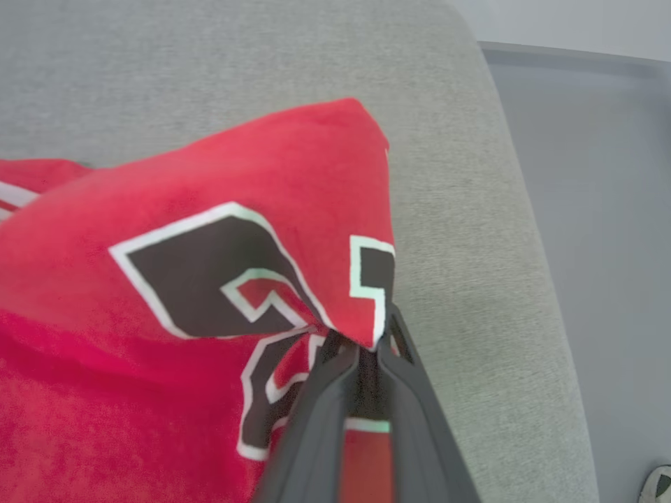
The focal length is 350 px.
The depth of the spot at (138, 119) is 205 mm.
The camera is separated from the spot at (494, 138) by 246 mm.
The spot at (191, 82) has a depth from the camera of 220 mm.
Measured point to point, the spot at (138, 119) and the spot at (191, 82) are 40 mm apart.
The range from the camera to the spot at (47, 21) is 225 mm.
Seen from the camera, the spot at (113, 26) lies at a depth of 229 mm.
